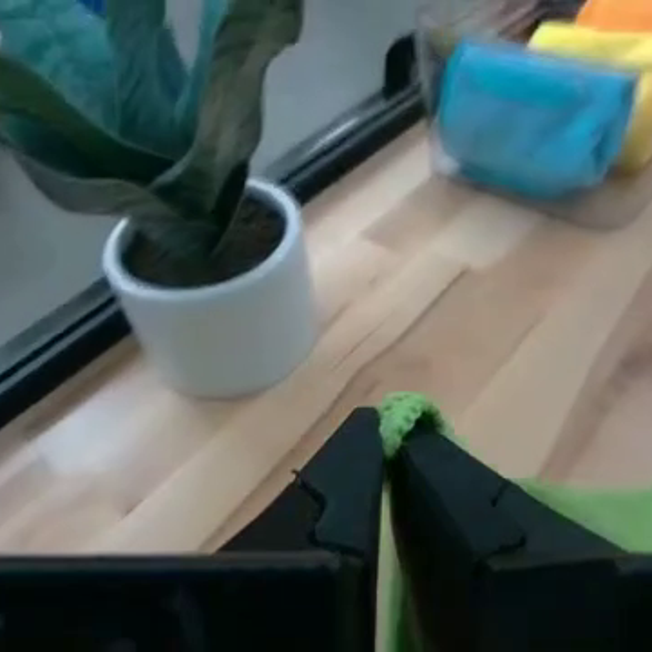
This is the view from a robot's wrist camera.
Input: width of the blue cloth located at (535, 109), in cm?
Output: About 8.0 centimeters.
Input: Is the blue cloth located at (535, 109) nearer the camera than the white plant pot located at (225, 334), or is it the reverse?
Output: The white plant pot.
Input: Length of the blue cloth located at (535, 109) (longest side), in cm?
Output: About 11.2 centimeters.
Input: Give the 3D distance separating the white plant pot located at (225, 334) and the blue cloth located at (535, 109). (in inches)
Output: About 8.9 inches.
